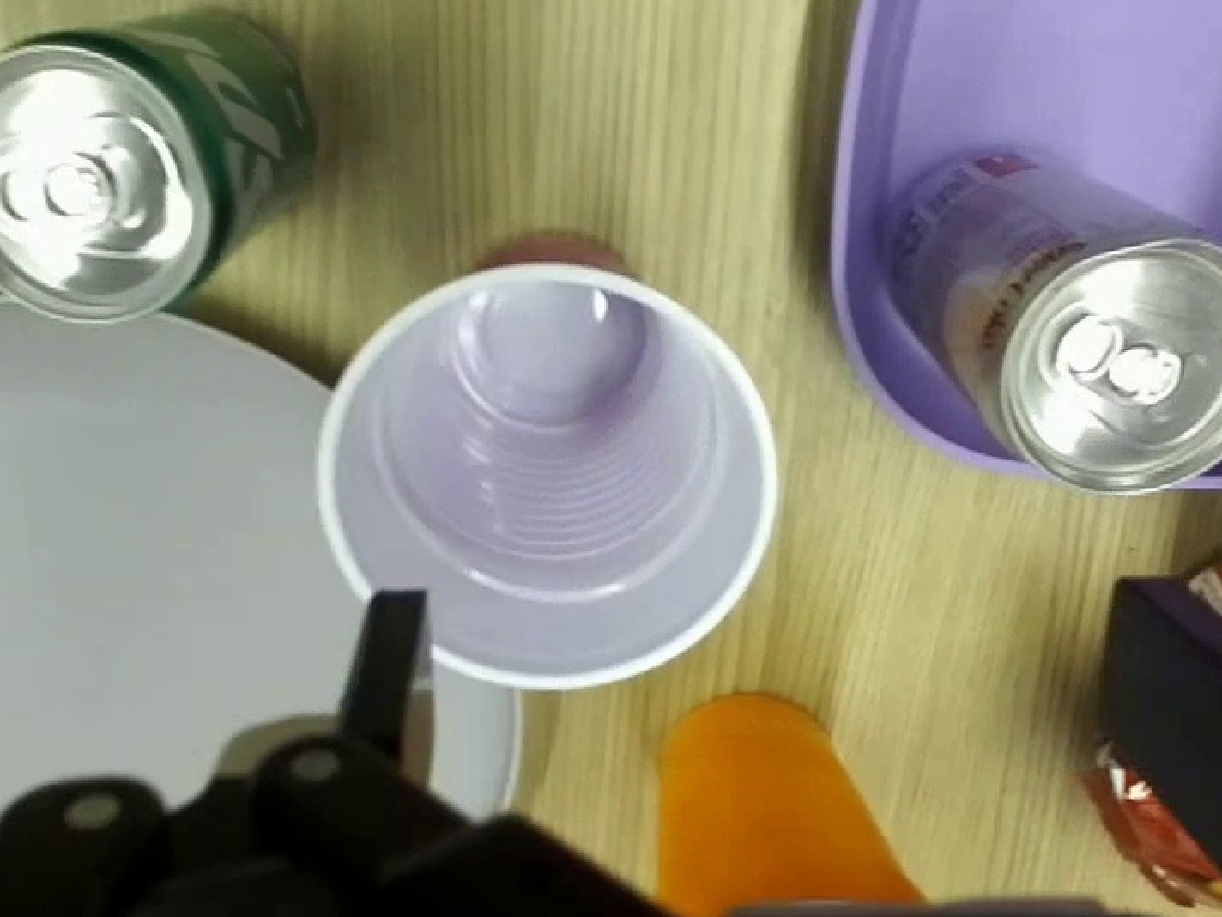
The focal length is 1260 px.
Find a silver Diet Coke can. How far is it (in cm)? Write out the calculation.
Location: (1090, 315)
Endpoints: (997, 435), (1146, 206)
Size in pixels = √((1146 − 997)² + (435 − 206)²) = 273 px
Physical size ≈ 5.7 cm
Distance from the camera = focal length × physical size ÷ size in pixels = 1260 × 5.7 ÷ 273 = 26.3 cm
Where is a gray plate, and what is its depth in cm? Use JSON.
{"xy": [14, 595], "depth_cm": 40.0}
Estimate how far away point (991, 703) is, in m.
0.41
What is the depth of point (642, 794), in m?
0.43
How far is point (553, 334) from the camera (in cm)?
35.6
